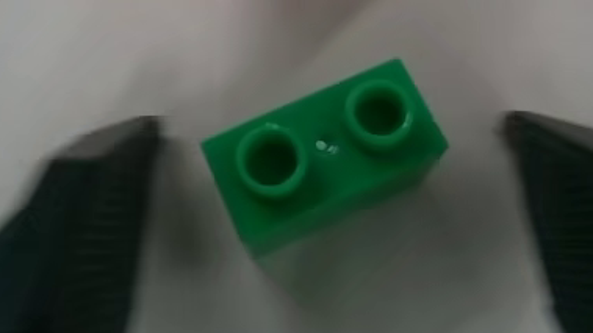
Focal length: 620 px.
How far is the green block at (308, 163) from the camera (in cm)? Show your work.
Real span ≈ 3.4 cm
Endpoints: (224, 201), (428, 111)
Apparent span = √((428 - 224)² + (201 - 111)²) = 223 px
Distance = focal length × real span / apparent span = 620 × 3.4 / 223 = 9.5 cm
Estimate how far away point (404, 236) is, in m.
0.11
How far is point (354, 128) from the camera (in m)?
0.09
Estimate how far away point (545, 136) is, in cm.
9.1
